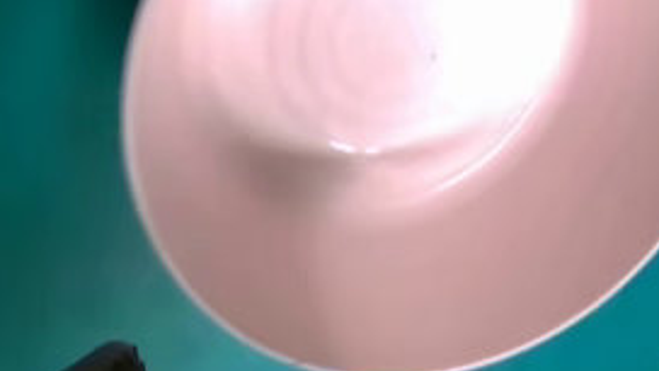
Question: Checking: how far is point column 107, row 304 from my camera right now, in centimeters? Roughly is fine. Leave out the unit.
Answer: 20

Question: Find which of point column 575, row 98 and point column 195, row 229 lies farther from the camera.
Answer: point column 575, row 98

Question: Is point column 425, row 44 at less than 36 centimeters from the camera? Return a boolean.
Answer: True

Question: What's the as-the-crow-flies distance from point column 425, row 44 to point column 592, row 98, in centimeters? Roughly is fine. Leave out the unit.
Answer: 4

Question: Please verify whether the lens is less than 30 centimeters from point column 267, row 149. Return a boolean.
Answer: True

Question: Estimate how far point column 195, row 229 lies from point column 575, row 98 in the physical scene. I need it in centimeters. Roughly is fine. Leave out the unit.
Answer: 9

